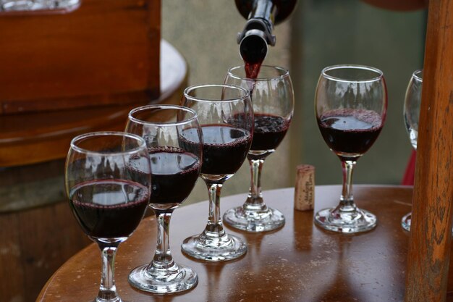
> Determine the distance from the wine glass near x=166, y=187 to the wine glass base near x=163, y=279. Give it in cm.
It comes to 9.3 cm.
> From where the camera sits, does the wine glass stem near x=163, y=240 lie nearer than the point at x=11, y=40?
Yes.
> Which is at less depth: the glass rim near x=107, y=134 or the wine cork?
Closer: the glass rim
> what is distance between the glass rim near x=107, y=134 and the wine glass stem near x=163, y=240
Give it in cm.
I'd say 12.3 cm.
